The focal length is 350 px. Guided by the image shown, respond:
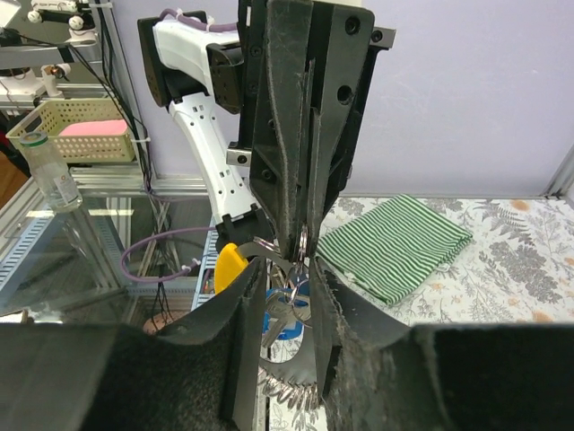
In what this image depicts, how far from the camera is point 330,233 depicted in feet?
2.336

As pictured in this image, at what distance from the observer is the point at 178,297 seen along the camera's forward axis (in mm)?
607

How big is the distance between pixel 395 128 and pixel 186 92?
0.474 meters

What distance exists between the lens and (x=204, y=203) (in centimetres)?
82.4

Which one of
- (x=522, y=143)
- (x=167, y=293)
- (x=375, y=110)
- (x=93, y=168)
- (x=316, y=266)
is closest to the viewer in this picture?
(x=316, y=266)

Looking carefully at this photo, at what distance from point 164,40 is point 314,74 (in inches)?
13.96

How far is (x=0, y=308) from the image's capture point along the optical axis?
577mm

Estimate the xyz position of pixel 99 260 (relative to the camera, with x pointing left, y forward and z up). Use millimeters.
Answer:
(364, 664, -79)

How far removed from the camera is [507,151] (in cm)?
82.5

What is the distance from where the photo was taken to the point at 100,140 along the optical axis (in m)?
0.867

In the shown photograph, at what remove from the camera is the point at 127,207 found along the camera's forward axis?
0.784 meters

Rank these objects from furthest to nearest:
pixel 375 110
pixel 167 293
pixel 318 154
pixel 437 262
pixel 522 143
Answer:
pixel 522 143, pixel 375 110, pixel 437 262, pixel 167 293, pixel 318 154

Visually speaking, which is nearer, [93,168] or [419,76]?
[419,76]

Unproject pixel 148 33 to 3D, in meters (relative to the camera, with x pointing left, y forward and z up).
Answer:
(0.185, 0.455, 0.243)

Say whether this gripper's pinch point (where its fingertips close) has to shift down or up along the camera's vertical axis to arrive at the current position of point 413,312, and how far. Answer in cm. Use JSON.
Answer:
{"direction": "down", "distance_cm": 13.8}

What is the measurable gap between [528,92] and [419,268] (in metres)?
0.451

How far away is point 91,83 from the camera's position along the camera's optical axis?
115.8 centimetres

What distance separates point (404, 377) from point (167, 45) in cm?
50.0

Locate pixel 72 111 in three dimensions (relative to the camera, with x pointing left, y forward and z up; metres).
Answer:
(0.648, 1.032, 0.320)

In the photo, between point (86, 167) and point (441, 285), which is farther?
point (86, 167)

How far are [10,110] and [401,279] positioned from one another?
4.191ft

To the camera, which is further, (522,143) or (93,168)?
(93,168)

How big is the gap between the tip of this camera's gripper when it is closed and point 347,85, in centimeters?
9.0

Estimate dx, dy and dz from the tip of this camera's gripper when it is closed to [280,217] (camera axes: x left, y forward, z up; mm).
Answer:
(4, 17, 19)

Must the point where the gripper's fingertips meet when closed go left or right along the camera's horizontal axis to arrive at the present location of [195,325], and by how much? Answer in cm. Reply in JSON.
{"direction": "left", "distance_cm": 2.0}

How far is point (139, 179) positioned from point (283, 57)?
30.71 inches

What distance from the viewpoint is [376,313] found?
0.086m
